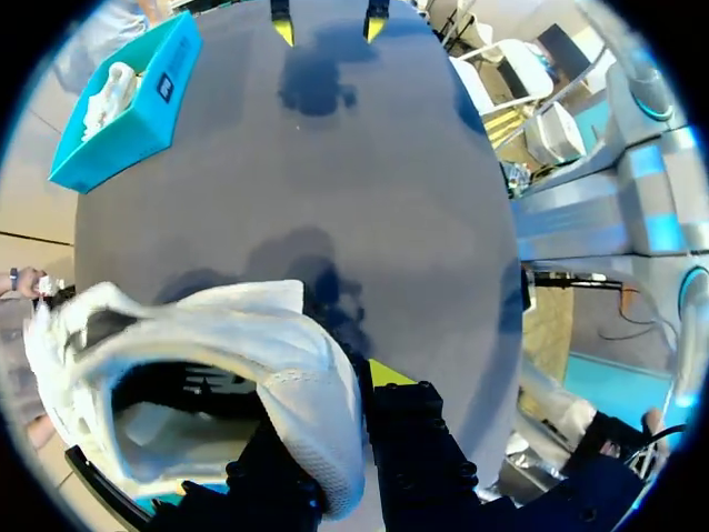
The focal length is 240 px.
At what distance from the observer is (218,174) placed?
1.004 ft

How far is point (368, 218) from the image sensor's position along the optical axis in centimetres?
34.5

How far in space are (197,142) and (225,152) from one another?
7.0 centimetres

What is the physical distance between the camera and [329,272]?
1.092 feet

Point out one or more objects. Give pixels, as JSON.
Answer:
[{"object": "shoe", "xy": [220, 355]}]

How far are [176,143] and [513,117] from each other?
2.361m

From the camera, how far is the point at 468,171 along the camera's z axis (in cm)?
38.2

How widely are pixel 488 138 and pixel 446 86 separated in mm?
155

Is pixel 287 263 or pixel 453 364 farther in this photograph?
pixel 453 364

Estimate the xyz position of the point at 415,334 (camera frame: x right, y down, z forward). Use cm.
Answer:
(9.6, 10.9, 35.3)

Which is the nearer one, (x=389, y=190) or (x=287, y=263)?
(x=287, y=263)

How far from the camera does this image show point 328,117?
0.340m

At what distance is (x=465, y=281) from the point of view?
372mm

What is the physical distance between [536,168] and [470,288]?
1922 millimetres

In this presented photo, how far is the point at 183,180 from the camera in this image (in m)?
0.294

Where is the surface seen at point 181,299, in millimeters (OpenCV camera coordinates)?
(-267, 50, 290)

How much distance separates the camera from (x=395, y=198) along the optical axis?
0.354 m

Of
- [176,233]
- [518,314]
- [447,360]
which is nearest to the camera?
[176,233]
